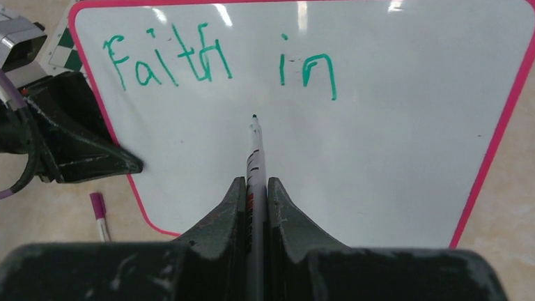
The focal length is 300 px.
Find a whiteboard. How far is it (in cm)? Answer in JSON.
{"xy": [377, 74], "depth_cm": 21.3}
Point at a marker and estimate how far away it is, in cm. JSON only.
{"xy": [256, 167], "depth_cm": 14.4}
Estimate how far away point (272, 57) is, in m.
0.226
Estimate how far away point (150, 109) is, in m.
0.281
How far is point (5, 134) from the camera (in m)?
0.301
